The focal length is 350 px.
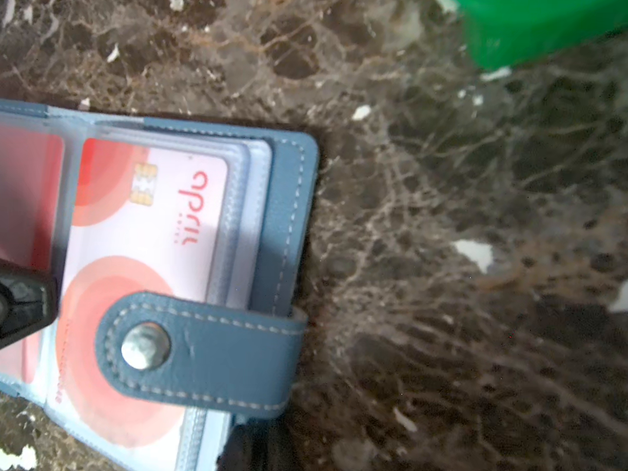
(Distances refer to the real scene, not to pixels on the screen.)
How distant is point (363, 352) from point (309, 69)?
71 mm

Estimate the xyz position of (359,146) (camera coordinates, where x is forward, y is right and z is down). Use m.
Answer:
(0.095, 0.011, -0.021)

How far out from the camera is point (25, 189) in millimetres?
119

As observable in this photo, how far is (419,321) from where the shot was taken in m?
0.09

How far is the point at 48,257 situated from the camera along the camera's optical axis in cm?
11.1

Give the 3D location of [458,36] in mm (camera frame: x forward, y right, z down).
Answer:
(90, 33, -44)

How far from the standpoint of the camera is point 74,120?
0.12 meters

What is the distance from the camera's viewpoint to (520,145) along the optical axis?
86 millimetres

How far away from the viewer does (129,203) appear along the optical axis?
0.335 ft

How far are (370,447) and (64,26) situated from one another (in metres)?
0.17

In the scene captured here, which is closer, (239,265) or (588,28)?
(588,28)

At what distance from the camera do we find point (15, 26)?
5.14 inches

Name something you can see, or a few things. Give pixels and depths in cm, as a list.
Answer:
- slate-blue wallet-like card holder (282, 218): 9.4 cm

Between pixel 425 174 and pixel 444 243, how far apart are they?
0.02 metres

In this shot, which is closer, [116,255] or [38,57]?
[116,255]

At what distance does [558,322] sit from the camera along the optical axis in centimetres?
8.4

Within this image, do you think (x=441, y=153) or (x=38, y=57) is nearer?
(x=441, y=153)

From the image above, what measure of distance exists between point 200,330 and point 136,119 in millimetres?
74
